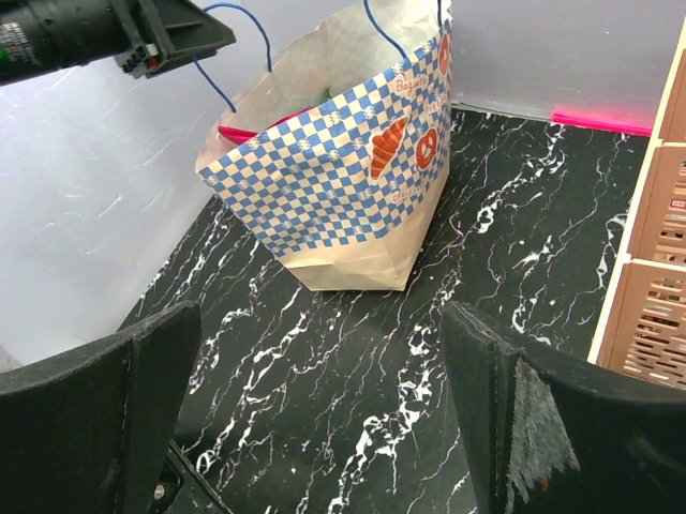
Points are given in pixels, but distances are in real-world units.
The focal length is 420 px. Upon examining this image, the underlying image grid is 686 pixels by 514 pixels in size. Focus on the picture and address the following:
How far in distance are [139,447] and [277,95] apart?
49.5 centimetres

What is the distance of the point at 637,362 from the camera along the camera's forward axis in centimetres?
37.2

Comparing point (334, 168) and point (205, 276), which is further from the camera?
point (205, 276)

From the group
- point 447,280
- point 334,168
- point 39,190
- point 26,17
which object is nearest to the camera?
point 26,17

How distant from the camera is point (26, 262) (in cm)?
72.2

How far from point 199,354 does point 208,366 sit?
0.032 meters

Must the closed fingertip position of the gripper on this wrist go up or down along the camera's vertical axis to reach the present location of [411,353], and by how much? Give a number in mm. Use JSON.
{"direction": "down", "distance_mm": 105}

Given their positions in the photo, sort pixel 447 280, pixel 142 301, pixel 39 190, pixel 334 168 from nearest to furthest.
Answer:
pixel 334 168, pixel 447 280, pixel 39 190, pixel 142 301

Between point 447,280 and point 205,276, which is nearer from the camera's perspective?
point 447,280

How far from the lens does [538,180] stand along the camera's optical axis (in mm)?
579

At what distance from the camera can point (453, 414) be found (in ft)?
1.617

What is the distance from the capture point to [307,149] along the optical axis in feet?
1.449

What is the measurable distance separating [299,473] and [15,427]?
1.779ft

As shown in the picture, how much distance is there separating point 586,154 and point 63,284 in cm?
89.7

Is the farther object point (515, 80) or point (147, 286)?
point (147, 286)

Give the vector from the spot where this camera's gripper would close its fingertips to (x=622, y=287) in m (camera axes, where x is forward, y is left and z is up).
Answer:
(0.094, -0.170, 0.001)

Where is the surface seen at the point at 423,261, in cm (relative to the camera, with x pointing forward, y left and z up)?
(60.2, -11.4, -0.1)

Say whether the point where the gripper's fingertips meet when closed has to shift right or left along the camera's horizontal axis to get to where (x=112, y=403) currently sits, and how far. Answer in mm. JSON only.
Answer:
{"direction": "left", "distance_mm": 42}

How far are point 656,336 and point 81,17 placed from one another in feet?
1.681

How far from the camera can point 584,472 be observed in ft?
0.217

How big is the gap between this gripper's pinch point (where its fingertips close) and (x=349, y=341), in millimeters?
460

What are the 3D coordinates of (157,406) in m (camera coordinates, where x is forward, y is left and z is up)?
(0.113, 0.051, -0.039)

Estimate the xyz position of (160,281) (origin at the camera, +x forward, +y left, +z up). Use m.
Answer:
(0.853, 0.373, -0.041)

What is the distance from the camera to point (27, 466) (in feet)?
0.219

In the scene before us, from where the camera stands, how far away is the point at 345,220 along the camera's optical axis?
1.682ft

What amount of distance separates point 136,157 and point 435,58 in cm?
59.4

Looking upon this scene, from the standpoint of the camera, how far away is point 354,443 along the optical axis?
53.0 centimetres
